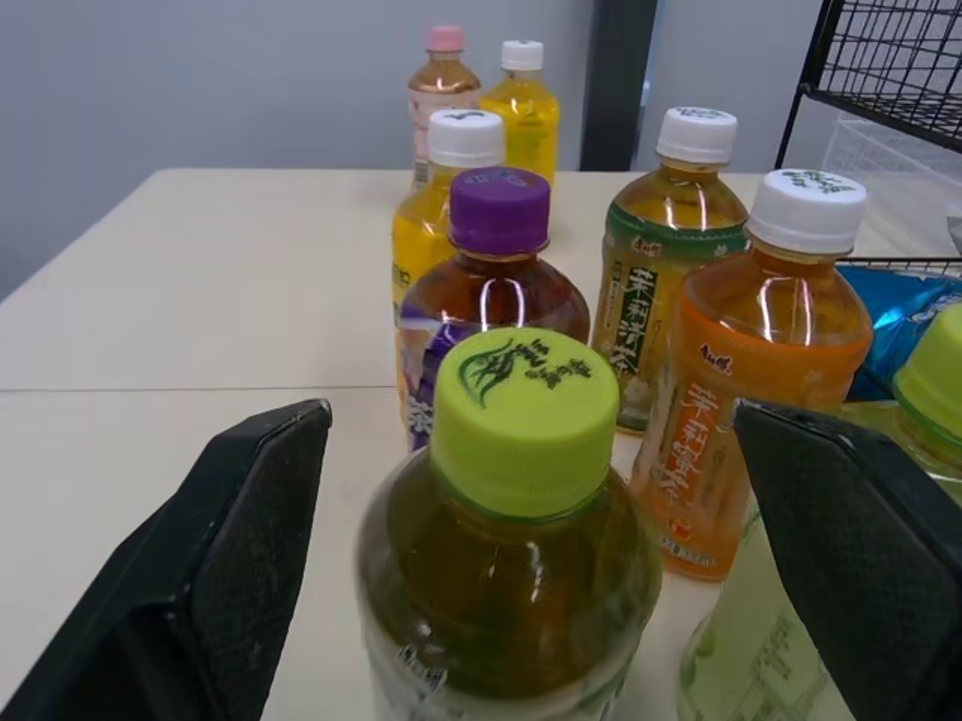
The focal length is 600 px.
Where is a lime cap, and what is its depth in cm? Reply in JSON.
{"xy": [526, 397], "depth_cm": 8.9}
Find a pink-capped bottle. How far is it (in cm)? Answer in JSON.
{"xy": [442, 86], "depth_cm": 46.1}
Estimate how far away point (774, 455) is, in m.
0.090
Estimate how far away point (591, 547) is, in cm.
10.5
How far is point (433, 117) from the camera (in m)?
0.222
